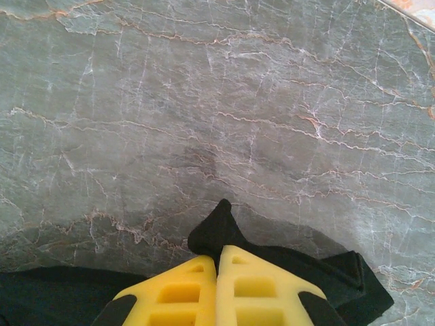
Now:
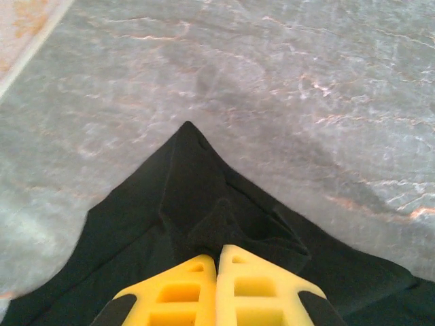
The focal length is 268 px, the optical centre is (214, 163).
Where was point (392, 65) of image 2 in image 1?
[249, 175]
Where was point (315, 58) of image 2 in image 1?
[114, 178]
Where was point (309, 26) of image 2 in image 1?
[98, 119]
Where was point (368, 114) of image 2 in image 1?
hidden
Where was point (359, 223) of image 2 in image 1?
out of view
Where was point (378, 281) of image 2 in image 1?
out of view
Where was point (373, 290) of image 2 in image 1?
out of view
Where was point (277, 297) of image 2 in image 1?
on the gripper
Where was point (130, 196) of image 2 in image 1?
out of view
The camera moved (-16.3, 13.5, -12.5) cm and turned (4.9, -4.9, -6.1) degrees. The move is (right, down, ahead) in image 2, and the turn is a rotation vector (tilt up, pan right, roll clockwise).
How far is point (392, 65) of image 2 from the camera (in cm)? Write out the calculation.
In image 1: (249, 175)
Lens distortion: small
Without the rotation = (249, 175) rotated by (-4.9, 4.9, 6.1) degrees = (270, 203)
Shift in y = 203 − 65 = 138 px
Pixels from centre = 203 − 163 = 40 px
Depth = (focal length × move down − pixels from centre × move ahead) ÷ shift = (268 × 13.5 − 40 × (-12.5)) ÷ 138 = (3618 − (-500)) ÷ 138 = 4118 ÷ 138 = 29.8 cm
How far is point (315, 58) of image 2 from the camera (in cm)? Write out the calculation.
In image 1: (114, 178)
Lens distortion: small
Without the rotation = (114, 178) rotated by (-4.9, 4.9, 6.1) degrees = (137, 191)
Shift in x = 137 − 315 = -178 px
Pixels from centre = 137 − 214 = -77 px
Depth = (focal length × move right − pixels from centre × move ahead) ÷ shift = (268 × (-16.3) − (-77) × (-12.5)) ÷ (-178) = (-4368.4 − 962.5) ÷ (-178) = -5330.9 ÷ (-178) = 29.9 cm
